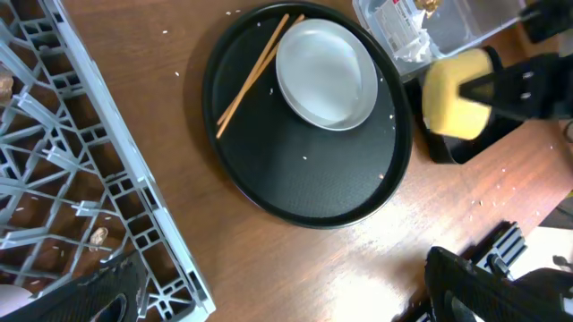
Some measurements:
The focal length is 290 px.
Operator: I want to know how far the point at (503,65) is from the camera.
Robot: ~69.5 cm
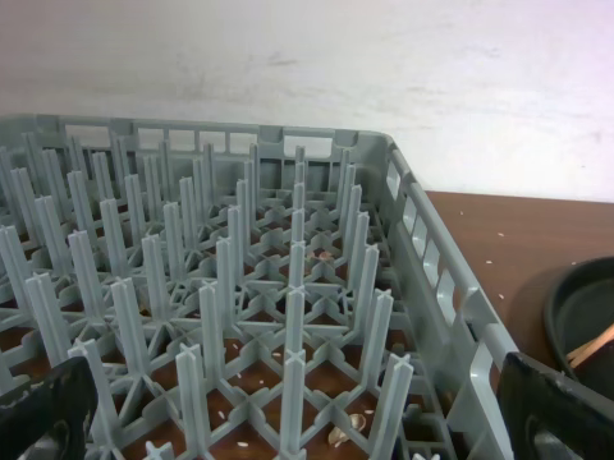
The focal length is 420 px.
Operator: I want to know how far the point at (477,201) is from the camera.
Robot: ~61.4 cm
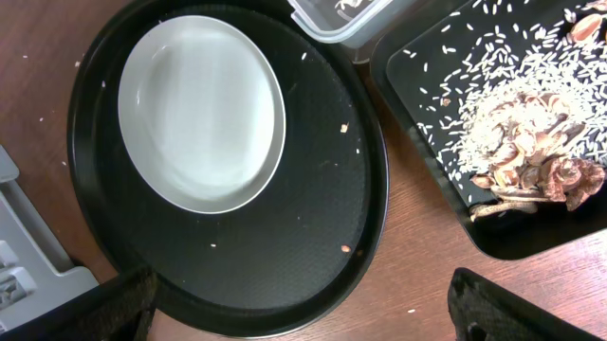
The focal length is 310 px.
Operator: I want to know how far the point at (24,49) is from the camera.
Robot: ~37.8 cm
